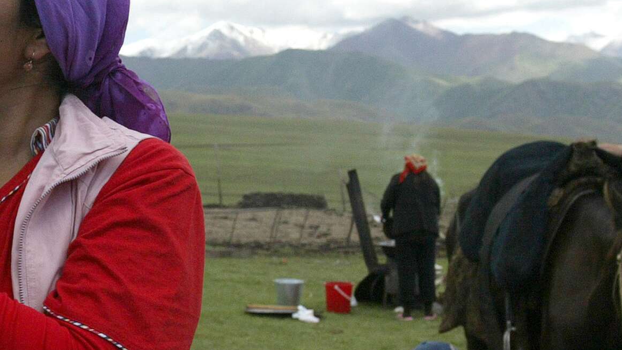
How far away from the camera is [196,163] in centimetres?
5459

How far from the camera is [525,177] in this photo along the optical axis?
18.0ft

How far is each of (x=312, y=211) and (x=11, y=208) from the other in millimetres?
19838

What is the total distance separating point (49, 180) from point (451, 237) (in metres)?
6.31

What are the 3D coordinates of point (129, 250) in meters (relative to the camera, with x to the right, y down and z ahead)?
(-0.27, 0.11, 1.40)

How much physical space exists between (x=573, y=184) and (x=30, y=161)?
3.65 meters

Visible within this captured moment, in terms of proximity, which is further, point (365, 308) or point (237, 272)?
point (237, 272)

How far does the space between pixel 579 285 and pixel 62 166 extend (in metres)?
3.52

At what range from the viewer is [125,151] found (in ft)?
4.97

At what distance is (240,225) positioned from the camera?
19.5m

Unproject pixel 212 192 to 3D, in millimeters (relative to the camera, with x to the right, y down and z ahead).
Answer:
(-3345, 596, 32027)

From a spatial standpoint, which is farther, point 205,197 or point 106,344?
point 205,197

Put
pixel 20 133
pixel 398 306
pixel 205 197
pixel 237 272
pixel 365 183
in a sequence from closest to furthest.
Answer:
1. pixel 20 133
2. pixel 398 306
3. pixel 237 272
4. pixel 205 197
5. pixel 365 183

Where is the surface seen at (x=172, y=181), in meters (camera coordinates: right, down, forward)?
(-0.22, 0.01, 1.50)

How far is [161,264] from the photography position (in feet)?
4.70

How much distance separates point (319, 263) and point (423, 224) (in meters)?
5.94

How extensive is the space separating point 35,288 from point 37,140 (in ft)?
1.03

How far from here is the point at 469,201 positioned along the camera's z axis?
21.9 ft

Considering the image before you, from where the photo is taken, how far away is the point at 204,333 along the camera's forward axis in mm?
9983

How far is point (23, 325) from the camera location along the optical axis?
4.24 ft

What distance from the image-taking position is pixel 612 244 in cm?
432

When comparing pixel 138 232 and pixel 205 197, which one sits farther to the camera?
pixel 205 197

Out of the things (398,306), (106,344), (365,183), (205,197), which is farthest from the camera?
(365,183)
